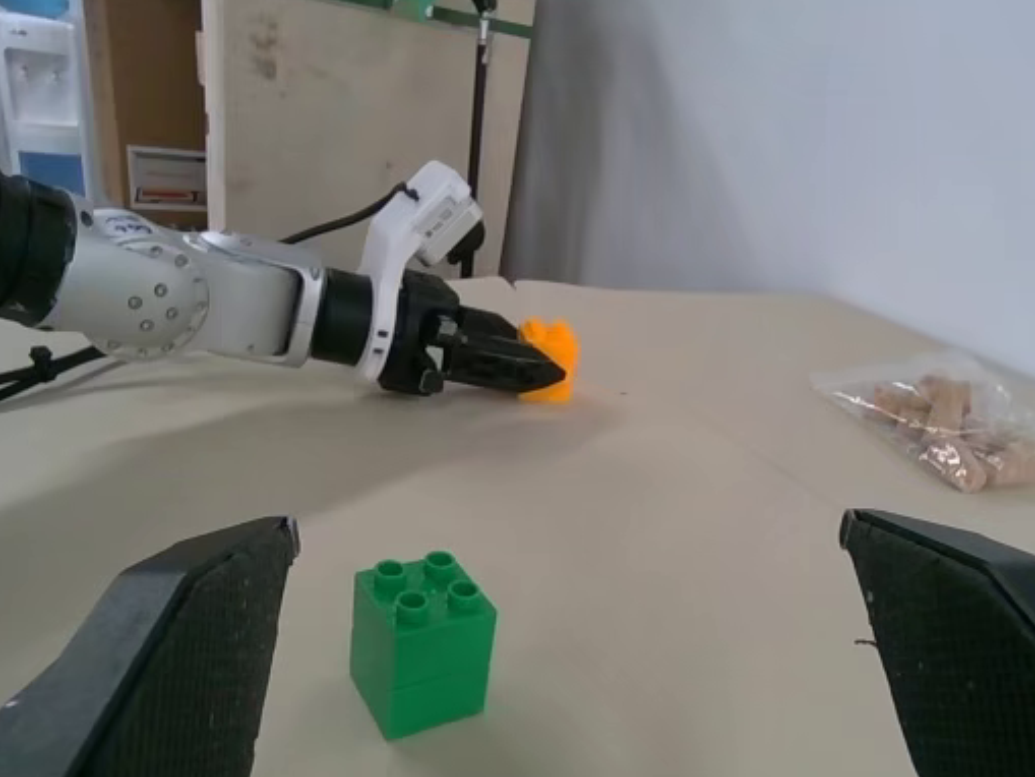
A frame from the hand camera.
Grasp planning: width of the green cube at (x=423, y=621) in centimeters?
4.2 centimeters

